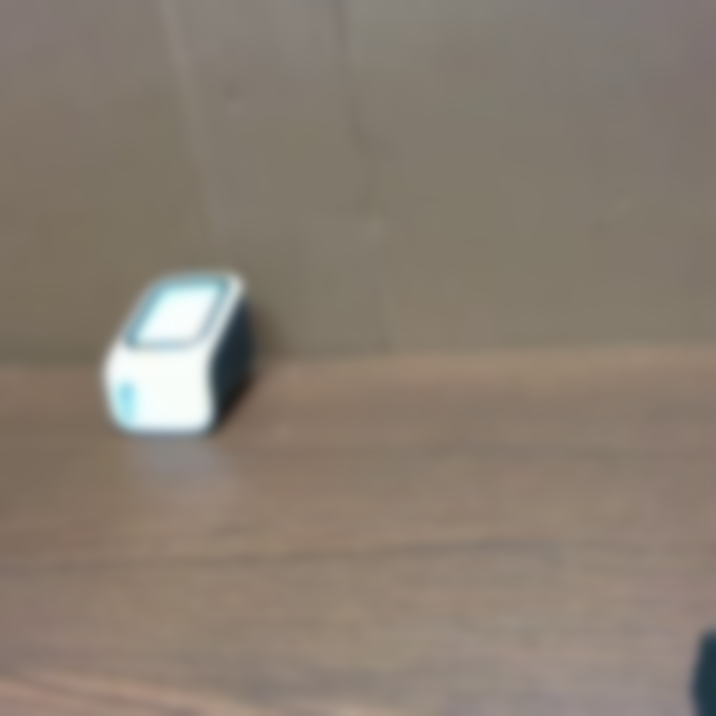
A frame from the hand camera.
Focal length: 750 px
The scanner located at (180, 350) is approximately 11.6 centimeters in width.
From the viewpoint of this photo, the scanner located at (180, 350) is 56.3 centimeters away.
